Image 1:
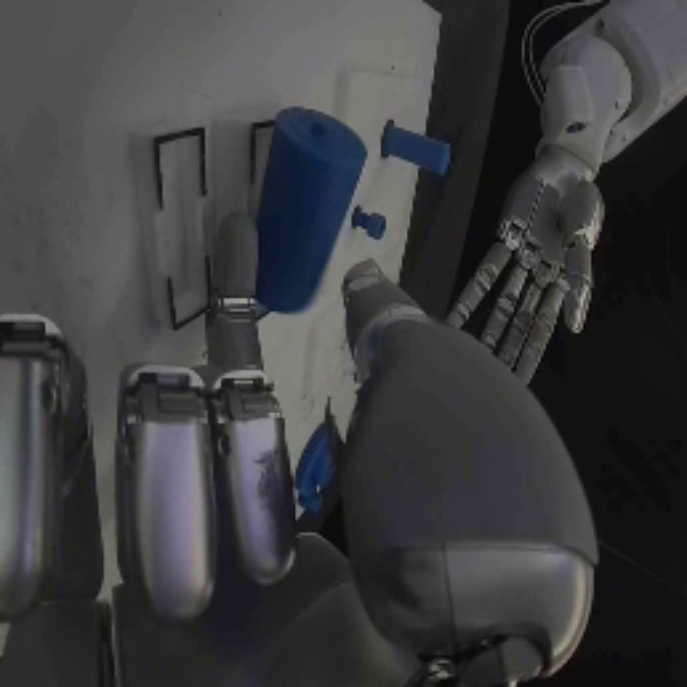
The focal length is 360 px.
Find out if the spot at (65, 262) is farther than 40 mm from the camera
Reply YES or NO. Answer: YES
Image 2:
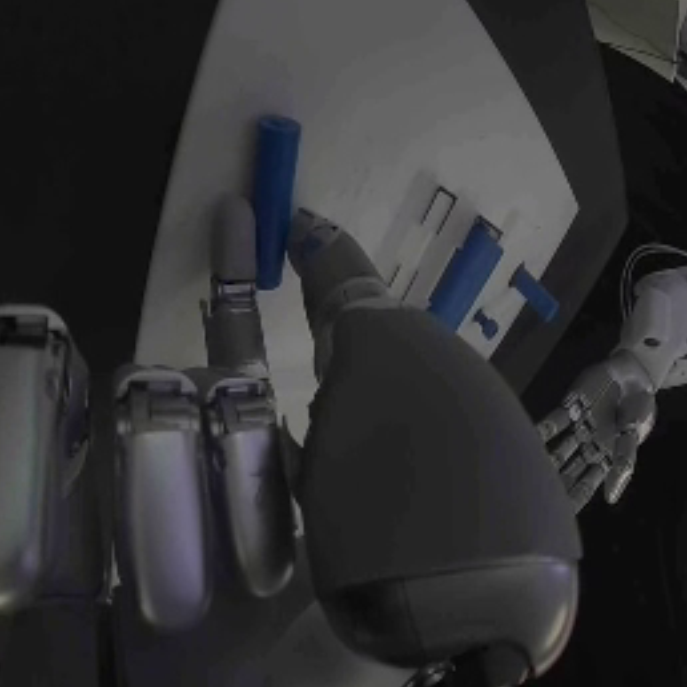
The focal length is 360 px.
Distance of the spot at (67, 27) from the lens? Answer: roughly 62 mm
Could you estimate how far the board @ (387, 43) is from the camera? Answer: roughly 122 mm
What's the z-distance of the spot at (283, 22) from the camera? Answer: roughly 96 mm
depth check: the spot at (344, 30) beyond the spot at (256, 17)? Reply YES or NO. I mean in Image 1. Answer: YES
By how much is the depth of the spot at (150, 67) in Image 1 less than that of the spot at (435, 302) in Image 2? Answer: 119 mm
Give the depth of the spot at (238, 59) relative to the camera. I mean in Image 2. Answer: roughly 95 mm
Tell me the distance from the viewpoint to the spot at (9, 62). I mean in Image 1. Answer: roughly 53 mm
